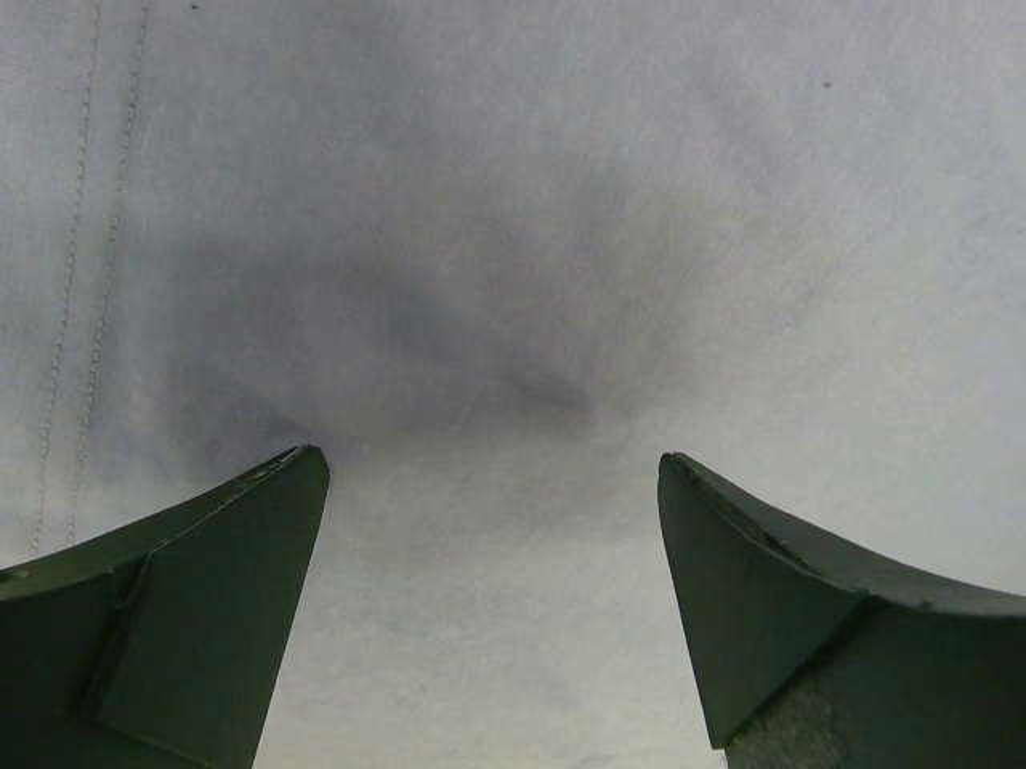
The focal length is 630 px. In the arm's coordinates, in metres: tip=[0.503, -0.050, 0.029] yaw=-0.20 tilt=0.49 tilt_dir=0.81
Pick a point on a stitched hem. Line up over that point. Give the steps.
Stitched hem: pixel (88, 241)
Going straight down, the gripper lands at: (476, 436)
Gap right in the image ≈ -0.073 m
Gap up in the image ≈ 0.056 m
Image right, in the arm's axes = (cos(yaw), sin(yaw)) = (cos(-0.20), sin(-0.20)) = (0.980, -0.199)
Image up, in the arm's axes = (-sin(yaw), cos(yaw)) = (0.199, 0.980)
Move = gap right * image right + gap up * image up = -0.073 * (0.980, -0.199) + 0.056 * (0.199, 0.980) = (-0.060, 0.069) m
Goal = tip + move = (0.503, -0.050) + (-0.060, 0.069) = (0.443, 0.019) m
Distance to move = sqrt((-0.060)^2 + 0.069^2) = 0.091 m
Lined up before moving (within 0.02 m)? 0.091 >= 0.02, so no
